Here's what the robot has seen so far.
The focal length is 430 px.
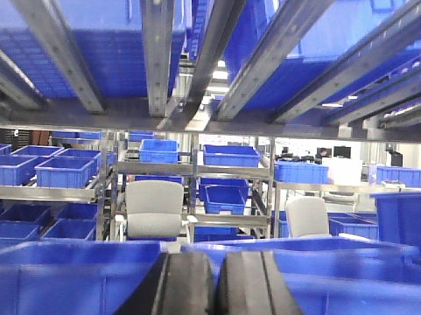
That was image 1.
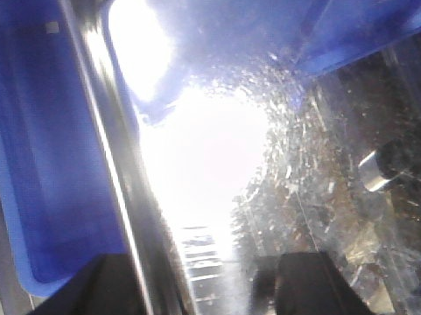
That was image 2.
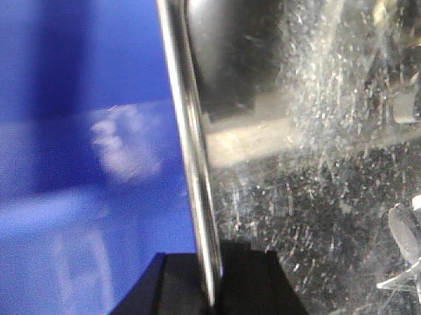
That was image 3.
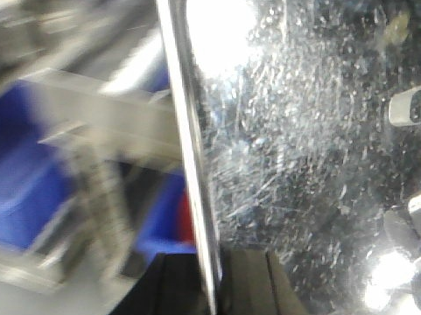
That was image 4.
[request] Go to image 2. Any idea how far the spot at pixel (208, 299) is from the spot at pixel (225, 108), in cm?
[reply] About 6.0 centimeters apart.
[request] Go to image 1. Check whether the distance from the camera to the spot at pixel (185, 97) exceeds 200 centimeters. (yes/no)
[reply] no
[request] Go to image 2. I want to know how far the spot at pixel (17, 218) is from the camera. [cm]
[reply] About 44.6 centimeters from the camera.
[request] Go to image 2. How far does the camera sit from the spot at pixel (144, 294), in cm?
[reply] The depth is 10.7 centimeters.
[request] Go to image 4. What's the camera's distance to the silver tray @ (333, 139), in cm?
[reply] Maybe 16.6 centimeters.
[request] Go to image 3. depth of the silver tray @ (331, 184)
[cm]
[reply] Somewhere near 16.8 centimeters.
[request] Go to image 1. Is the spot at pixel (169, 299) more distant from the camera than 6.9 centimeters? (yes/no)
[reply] yes
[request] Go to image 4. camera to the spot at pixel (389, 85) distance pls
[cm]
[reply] Looks like 16.4 centimeters.
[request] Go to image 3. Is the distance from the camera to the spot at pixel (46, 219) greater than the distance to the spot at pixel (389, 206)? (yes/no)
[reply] yes
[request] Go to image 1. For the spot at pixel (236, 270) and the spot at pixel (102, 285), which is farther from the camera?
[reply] The spot at pixel (102, 285) is farther.
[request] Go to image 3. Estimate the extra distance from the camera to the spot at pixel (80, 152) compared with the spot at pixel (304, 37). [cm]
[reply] The gap is 34.1 centimeters.
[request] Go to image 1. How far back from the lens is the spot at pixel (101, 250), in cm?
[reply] Close to 95.1 centimeters.
